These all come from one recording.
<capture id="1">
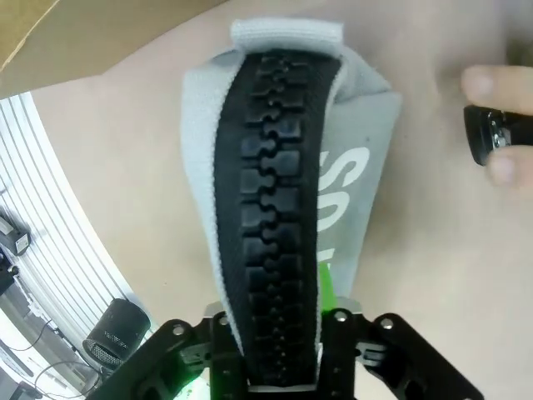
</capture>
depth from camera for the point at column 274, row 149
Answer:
around 6.1 cm
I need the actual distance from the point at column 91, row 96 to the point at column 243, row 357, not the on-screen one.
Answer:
around 16.4 cm
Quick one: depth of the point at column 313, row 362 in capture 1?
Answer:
around 8.3 cm
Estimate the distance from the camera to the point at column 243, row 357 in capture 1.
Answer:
around 8.5 cm
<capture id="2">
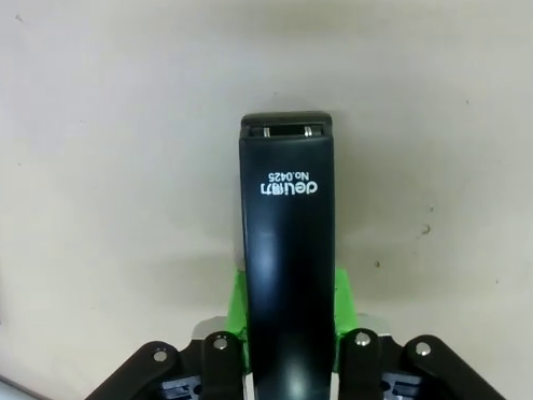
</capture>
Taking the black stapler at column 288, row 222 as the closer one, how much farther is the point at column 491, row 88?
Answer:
around 2.4 cm
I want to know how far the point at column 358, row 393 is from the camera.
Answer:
around 8.4 cm
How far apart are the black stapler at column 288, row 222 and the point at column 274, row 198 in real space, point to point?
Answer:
around 0.9 cm
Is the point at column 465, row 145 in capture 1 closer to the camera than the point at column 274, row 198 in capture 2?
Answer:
nope
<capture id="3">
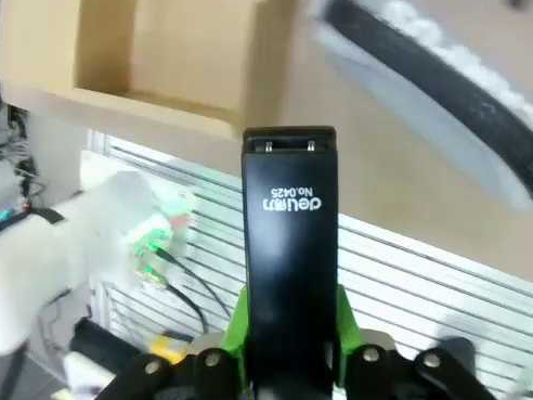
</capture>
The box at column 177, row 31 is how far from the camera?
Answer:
around 36.9 cm
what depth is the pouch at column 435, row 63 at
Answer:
around 22.2 cm
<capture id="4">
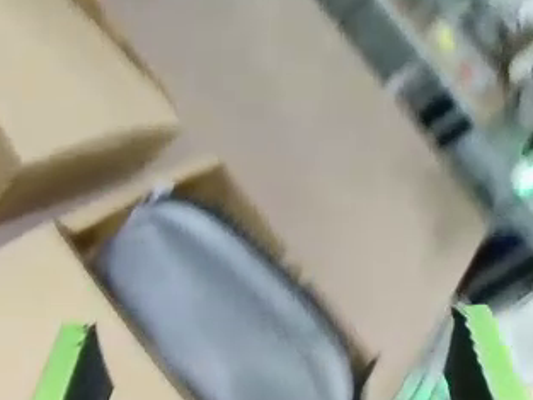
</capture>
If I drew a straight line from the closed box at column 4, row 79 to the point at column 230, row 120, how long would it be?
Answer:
around 35.5 cm
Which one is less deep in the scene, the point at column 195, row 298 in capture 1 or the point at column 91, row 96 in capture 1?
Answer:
the point at column 91, row 96 in capture 1
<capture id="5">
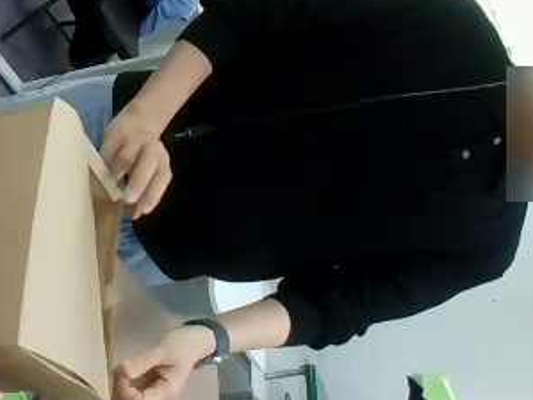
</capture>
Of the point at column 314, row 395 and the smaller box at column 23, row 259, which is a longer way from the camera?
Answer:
the point at column 314, row 395
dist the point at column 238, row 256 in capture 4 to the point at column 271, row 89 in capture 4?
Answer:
around 47.1 cm
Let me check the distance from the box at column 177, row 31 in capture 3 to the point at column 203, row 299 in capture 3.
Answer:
around 44.8 cm
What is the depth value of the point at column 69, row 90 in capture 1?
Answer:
around 15.2 cm
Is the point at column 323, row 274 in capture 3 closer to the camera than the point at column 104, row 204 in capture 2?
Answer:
yep
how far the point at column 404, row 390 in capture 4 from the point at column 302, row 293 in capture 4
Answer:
around 55.6 cm
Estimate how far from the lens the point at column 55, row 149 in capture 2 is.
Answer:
around 14.9 cm
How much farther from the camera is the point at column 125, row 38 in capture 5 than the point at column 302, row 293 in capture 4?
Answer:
168.0 cm
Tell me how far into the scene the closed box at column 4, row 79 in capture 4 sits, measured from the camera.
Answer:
around 39.0 cm
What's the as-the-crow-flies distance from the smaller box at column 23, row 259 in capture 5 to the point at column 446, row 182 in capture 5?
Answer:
around 55.9 cm
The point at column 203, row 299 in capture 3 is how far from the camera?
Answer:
around 65.3 cm
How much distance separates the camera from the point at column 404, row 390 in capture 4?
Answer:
around 88.3 cm
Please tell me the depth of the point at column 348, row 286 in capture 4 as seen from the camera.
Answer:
around 68.8 cm
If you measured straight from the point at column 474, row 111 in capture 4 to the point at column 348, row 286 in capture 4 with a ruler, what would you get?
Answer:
around 135.7 cm
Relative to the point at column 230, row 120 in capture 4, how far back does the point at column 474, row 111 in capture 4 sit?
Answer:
around 114.7 cm
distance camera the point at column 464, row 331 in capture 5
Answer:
around 363.8 cm
